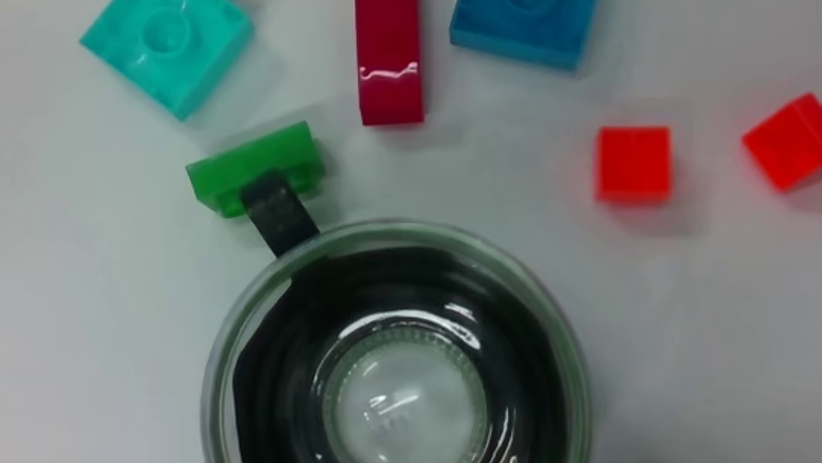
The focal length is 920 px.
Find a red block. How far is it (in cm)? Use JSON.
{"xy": [389, 14], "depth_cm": 22.4}
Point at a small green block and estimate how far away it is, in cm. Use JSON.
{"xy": [287, 151], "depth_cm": 21.8}
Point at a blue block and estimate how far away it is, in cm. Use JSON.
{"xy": [527, 2], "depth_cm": 22.3}
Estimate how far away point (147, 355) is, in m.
0.228
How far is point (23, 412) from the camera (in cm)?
23.0
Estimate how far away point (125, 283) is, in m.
0.232
